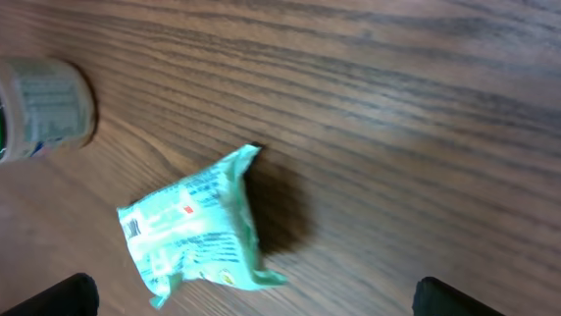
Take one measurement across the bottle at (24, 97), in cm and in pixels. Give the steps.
True size ~ 6.2 cm
Opposite edges: (24, 58), (24, 158)
Apparent size = 158 - 58 = 100 px
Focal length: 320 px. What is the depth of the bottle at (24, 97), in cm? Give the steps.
Depth = focal length * true size / apparent size = 320 * 6.2 / 100 = 19.8 cm
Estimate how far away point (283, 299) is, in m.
0.196
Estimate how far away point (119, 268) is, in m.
0.266
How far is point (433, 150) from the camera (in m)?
0.139
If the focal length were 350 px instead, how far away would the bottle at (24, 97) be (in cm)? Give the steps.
Depth = focal length * true size / apparent size = 350 * 6.2 / 100 = 21.7 cm
